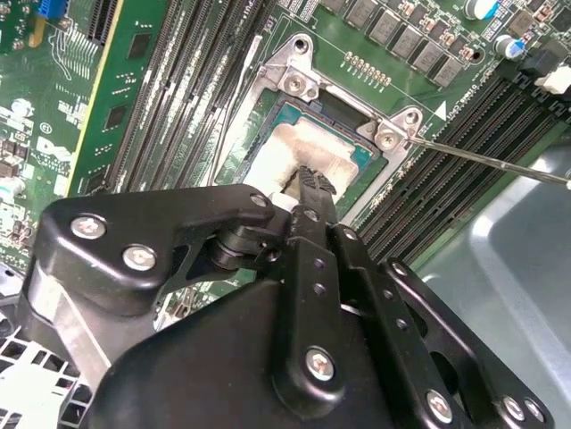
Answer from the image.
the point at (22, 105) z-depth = 15 cm
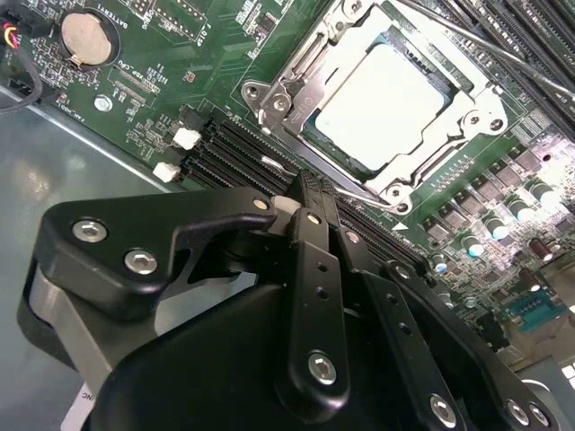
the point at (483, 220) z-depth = 18 cm
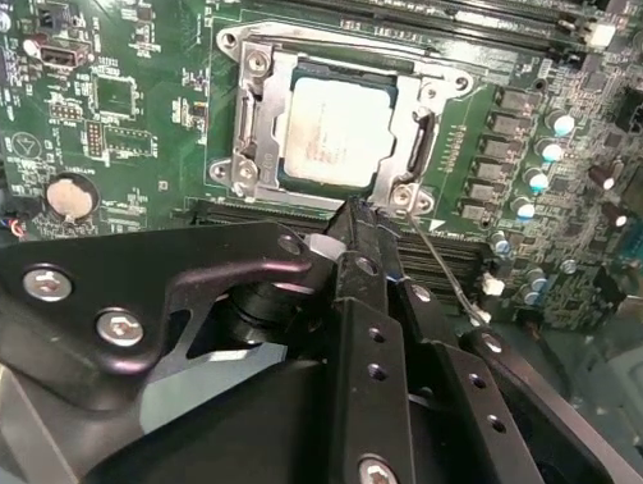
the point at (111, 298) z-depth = 7 cm
